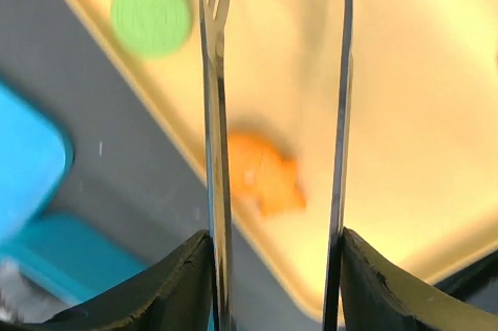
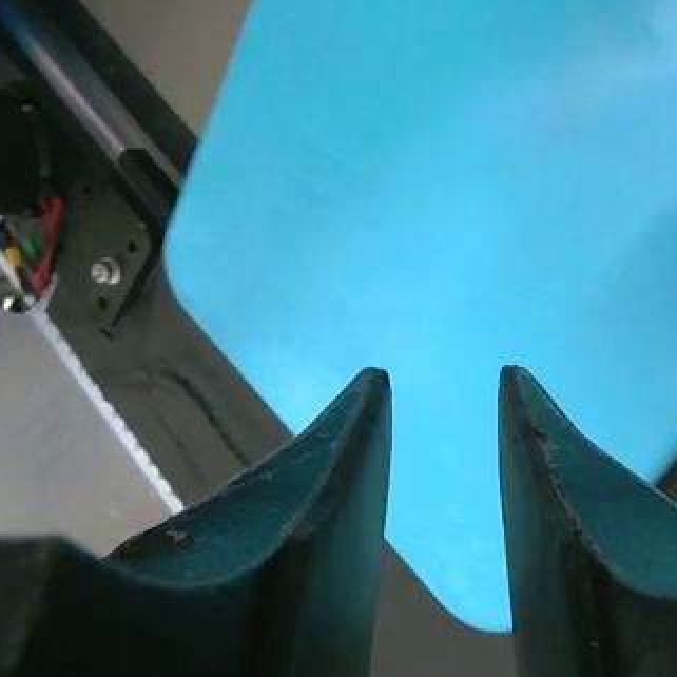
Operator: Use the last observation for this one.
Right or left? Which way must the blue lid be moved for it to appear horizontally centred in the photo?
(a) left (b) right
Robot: (a)
